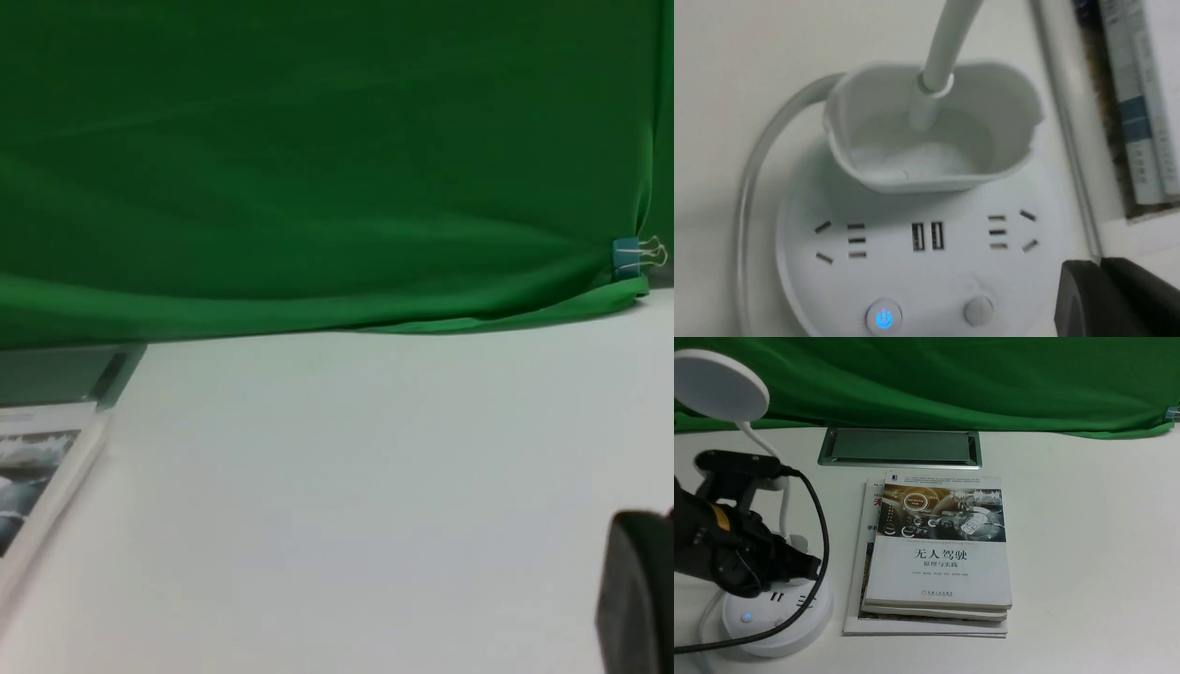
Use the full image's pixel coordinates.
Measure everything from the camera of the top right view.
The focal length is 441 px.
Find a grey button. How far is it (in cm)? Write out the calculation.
Location: (977, 308)
Opposite edges: (964, 316), (993, 307)
Span in the image = sqrt((993 - 964)^2 + (316 - 307)^2) = 30 px
Actual span: about 1.3 cm
Depth = focal length * actual span / span in the image = 441 * 1.3 / 30 = 19.1 cm
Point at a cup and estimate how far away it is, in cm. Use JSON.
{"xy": [931, 132], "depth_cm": 19.7}
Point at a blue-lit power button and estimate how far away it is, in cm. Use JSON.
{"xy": [884, 319], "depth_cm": 19.5}
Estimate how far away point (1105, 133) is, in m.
0.24
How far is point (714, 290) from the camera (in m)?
0.22
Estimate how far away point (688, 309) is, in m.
0.22
